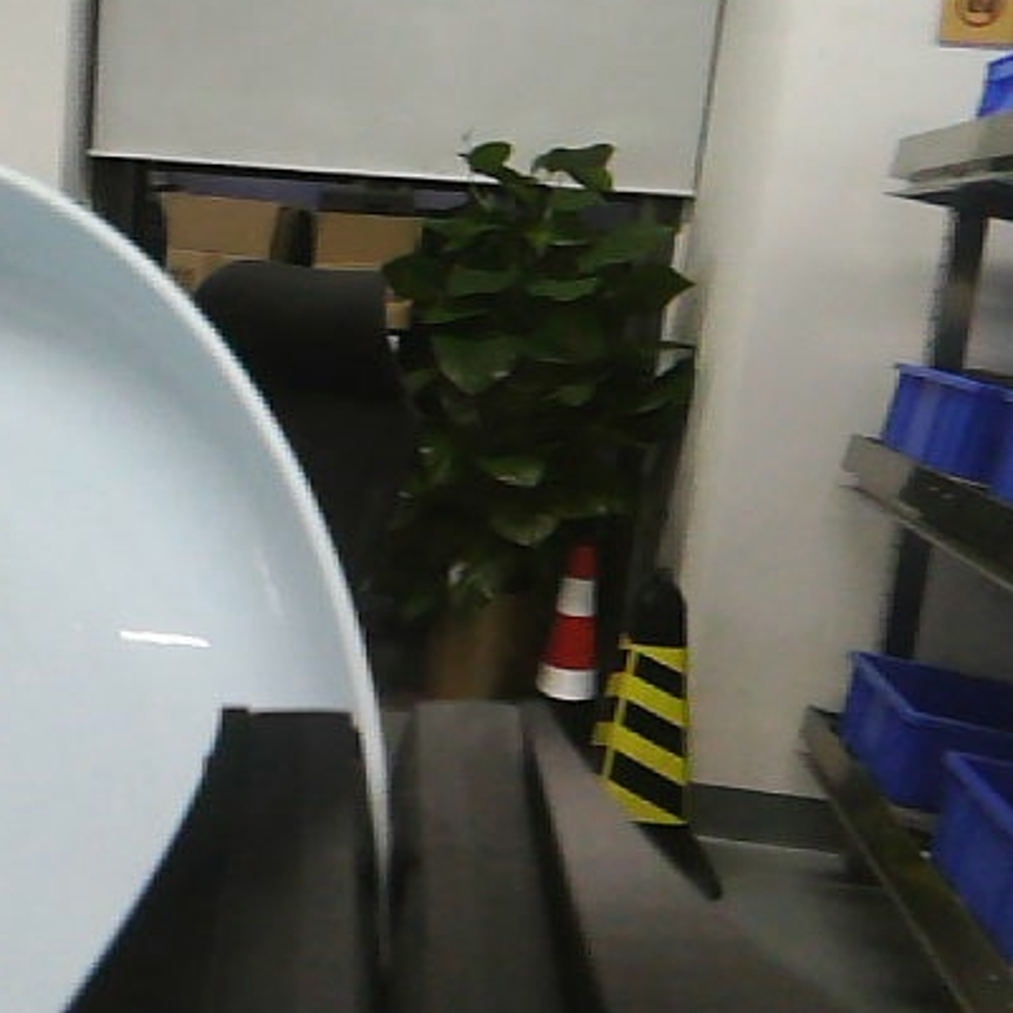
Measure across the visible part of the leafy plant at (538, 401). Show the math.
Physical size ≈ 103.3 cm
Edge pixels: (538, 160), (538, 587)
Size in pixels = 587 - 160 = 427 px
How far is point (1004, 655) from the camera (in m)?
2.315
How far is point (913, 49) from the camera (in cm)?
217.9
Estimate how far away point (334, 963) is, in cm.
7.7
